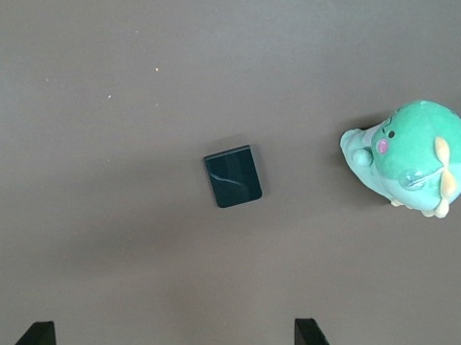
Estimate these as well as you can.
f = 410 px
For the gripper to line up with the green plush dinosaur at [408, 157], what vertical move in the gripper frame is needed?
A. up by 5.3cm
B. down by 5.3cm
A. up by 5.3cm
My fingers vs the green plush dinosaur at [408, 157]: how far apart, left to right?
A. right by 23.4cm
B. left by 23.4cm
A. right by 23.4cm
how much further forward from the gripper tips to the green plush dinosaur at [408, 157]
A. 27.4cm
B. 57.4cm
C. 6.2cm
D. 13.1cm
A. 27.4cm
